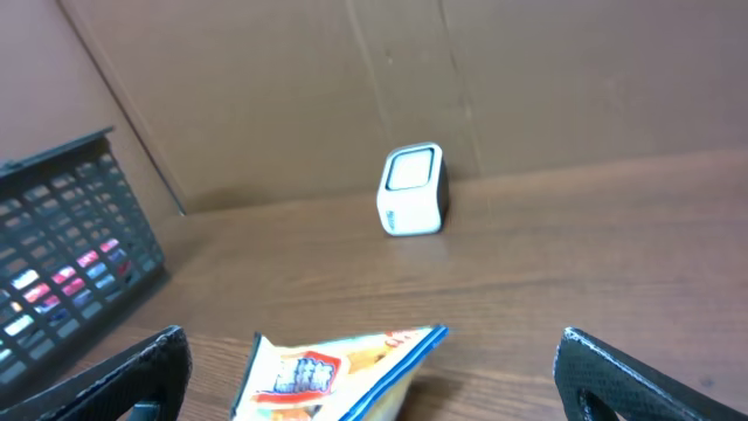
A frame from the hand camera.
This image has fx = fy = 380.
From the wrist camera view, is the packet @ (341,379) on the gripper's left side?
yes
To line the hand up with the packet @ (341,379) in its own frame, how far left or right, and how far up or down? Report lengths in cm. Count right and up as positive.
-2, -17
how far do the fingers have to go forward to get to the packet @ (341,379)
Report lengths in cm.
14
